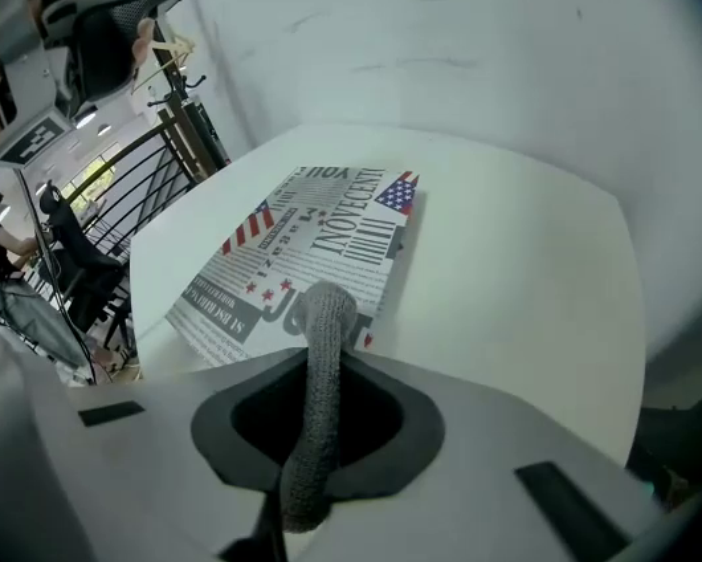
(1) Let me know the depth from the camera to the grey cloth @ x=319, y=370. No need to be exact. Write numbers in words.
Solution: ninety-two millimetres
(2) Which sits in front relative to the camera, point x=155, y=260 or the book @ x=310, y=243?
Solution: the book @ x=310, y=243
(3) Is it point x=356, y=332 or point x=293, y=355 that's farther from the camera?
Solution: point x=356, y=332
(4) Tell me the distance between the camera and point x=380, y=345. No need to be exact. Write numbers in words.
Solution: one hundred forty-five millimetres
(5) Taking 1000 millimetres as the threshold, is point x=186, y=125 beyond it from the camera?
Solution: yes
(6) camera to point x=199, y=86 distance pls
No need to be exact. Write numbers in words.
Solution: six hundred seventeen millimetres
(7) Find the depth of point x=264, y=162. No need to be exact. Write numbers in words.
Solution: three hundred sixty-eight millimetres
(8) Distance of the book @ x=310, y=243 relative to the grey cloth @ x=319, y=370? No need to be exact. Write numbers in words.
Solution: one hundred ten millimetres
